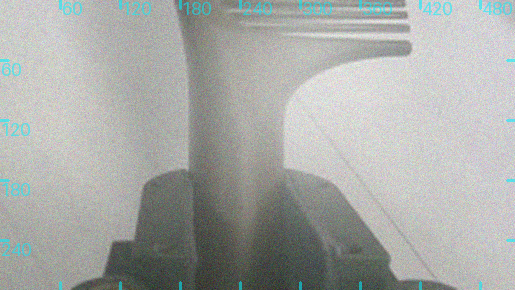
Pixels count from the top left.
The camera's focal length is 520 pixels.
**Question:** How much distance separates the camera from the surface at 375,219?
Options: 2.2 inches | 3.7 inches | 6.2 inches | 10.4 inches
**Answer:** 6.2 inches

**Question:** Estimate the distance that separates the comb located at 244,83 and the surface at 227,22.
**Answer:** 0.4 inches

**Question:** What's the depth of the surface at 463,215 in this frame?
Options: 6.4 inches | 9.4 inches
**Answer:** 6.4 inches

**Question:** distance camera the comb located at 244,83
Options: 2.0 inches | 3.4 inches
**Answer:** 3.4 inches

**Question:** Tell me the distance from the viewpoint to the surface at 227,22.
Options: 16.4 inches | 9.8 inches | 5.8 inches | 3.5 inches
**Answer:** 3.5 inches

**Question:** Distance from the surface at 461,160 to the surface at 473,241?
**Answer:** 1.0 inches

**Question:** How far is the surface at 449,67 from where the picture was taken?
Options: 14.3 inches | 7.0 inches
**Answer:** 7.0 inches

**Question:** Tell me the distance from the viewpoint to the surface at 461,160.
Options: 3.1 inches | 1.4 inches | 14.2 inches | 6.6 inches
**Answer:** 6.6 inches

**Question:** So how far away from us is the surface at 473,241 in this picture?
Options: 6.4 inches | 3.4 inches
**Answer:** 6.4 inches

